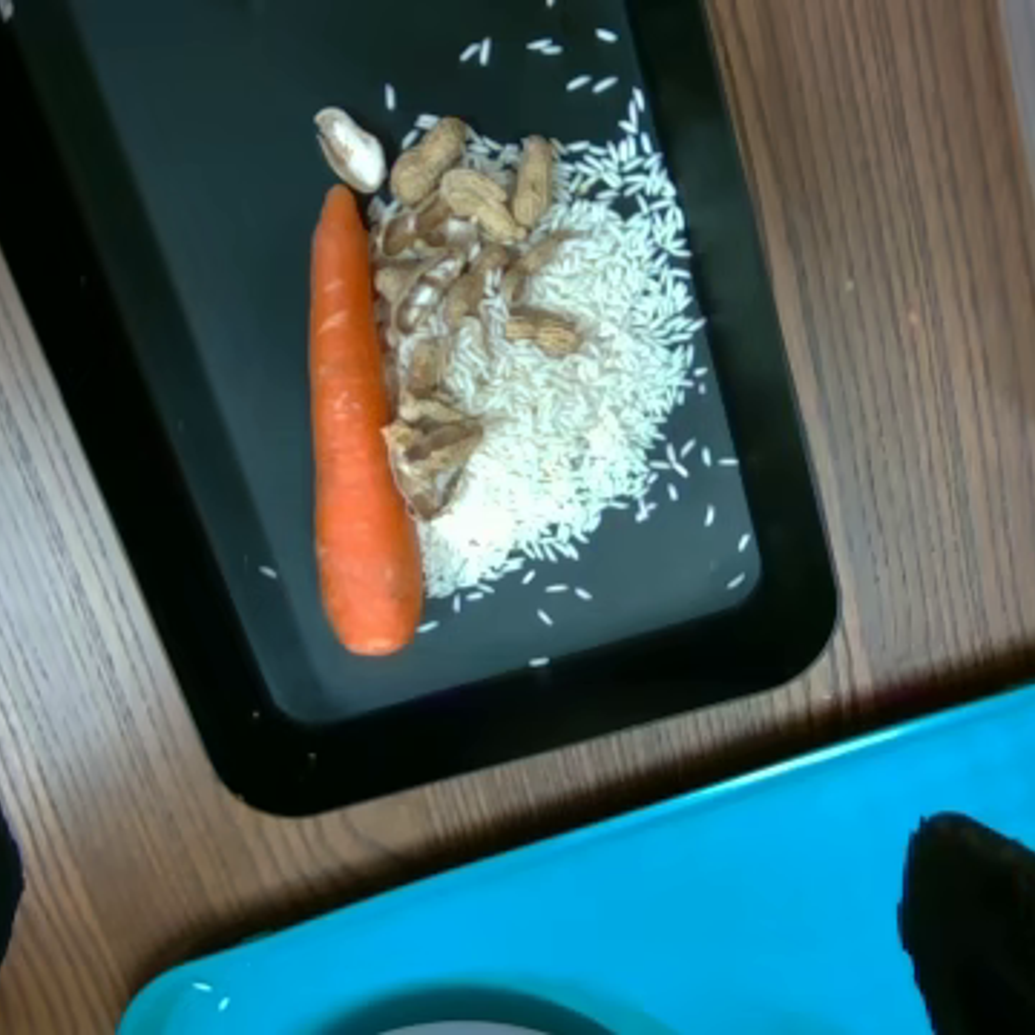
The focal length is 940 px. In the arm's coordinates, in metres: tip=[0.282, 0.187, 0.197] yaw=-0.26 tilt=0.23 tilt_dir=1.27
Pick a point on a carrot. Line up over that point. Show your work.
Carrot: pixel (366, 547)
Spot straight below the gripper: (456, 499)
Offset right in the image ≈ -0.025 m
Offset up in the image ≈ -0.014 m
Image right, in the arm's axes = (cos(yaw), sin(yaw)) = (cos(-0.26), sin(-0.26)) = (0.966, -0.257)
Image up, in the arm's axes = (-sin(yaw), cos(yaw)) = (0.257, 0.966)
Move = offset right × image right + offset up × image up = -0.025 × (0.966, -0.257) + (-0.014) × (0.257, 0.966) = (-0.028, -0.007) m
Target = tip + move = (0.282, 0.187) + (-0.028, -0.007) = (0.254, 0.180) m
Distance to move = √((-0.028)² + (-0.007)²) = 0.029 m
Already lined up (within 0.02 m)? 0.029 ≥ 0.02, so no
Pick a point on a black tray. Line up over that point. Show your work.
Black tray: pixel (130, 104)
Spot straight below the gripper: (456, 499)
Offset right in the image ≈ -0.094 m
Offset up in the image ≈ 0.109 m
Image right, in the arm's axes = (cos(yaw), sin(yaw)) = (cos(-0.26), sin(-0.26)) = (0.966, -0.257)
Image up, in the arm's axes = (-sin(yaw), cos(yaw)) = (0.257, 0.966)
Move = offset right × image right + offset up × image up = -0.094 × (0.966, -0.257) + 0.109 × (0.257, 0.966) = (-0.063, 0.129) m
Target = tip + move = (0.282, 0.187) + (-0.063, 0.129) = (0.219, 0.316) m
Distance to move = √((-0.063)² + 0.129²) = 0.144 m
Already lined up (within 0.02 m)? 0.144 ≥ 0.02, so no
